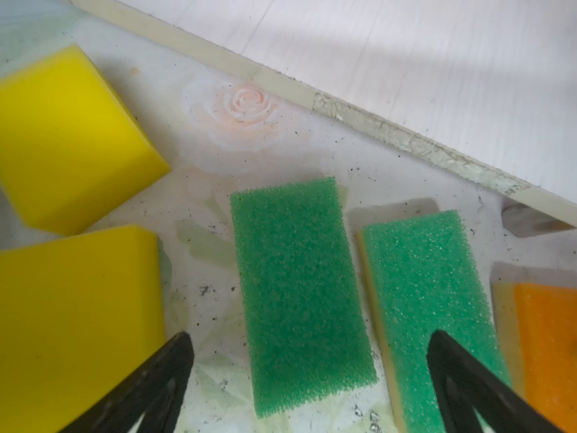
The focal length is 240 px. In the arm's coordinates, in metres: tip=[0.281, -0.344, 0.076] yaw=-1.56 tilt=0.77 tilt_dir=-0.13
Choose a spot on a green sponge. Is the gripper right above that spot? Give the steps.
Green sponge: pixel (309, 349)
Where the gripper would land: (299, 332)
Offset right in the image ≈ 0.005 m
Offset up in the image ≈ -0.008 m
Image right, in the arm's axes = (cos(yaw), sin(yaw)) = (cos(-1.56), sin(-1.56)) = (0.011, -1.000)
Image up, in the arm's axes = (-sin(yaw), cos(yaw)) = (1.000, 0.011)
Move = offset right * image right + offset up * image up = 0.005 * (0.011, -1.000) + (-0.008) * (1.000, 0.011) = (-0.008, -0.005) m
Target = tip + move = (0.281, -0.344) + (-0.008, -0.005) = (0.273, -0.349) m
Length of the move = sqrt((-0.008)^2 + (-0.005)^2) = 0.009 m
Lined up (within 0.02 m)? 0.009 < 0.02, so yes
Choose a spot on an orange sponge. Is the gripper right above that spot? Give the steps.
Orange sponge: pixel (559, 340)
Where the gripper would land: (299, 332)
Offset right in the image ≈ 0.160 m
Offset up in the image ≈ -0.009 m
Image right, in the arm's axes = (cos(yaw), sin(yaw)) = (cos(-1.56), sin(-1.56)) = (0.011, -1.000)
Image up, in the arm's axes = (-sin(yaw), cos(yaw)) = (1.000, 0.011)
Move = offset right * image right + offset up * image up = 0.160 * (0.011, -1.000) + (-0.009) * (1.000, 0.011) = (-0.007, -0.160) m
Target = tip + move = (0.281, -0.344) + (-0.007, -0.160) = (0.274, -0.504) m
Length of the move = sqrt((-0.007)^2 + (-0.160)^2) = 0.160 m
Lined up (within 0.02 m)? 0.160 >= 0.02, so no
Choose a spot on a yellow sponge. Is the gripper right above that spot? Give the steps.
Yellow sponge: pixel (69, 318)
Where the gripper would land: (299, 332)
Offset right in the image ≈ -0.113 m
Offset up in the image ≈ 0.009 m
Image right, in the arm's axes = (cos(yaw), sin(yaw)) = (cos(-1.56), sin(-1.56)) = (0.011, -1.000)
Image up, in the arm's axes = (-sin(yaw), cos(yaw)) = (1.000, 0.011)
Move = offset right * image right + offset up * image up = -0.113 * (0.011, -1.000) + 0.009 * (1.000, 0.011) = (0.008, 0.113) m
Target = tip + move = (0.281, -0.344) + (0.008, 0.113) = (0.289, -0.231) m
Length of the move = sqrt(0.008^2 + 0.113^2) = 0.113 m
Lined up (within 0.02 m)? 0.113 >= 0.02, so no
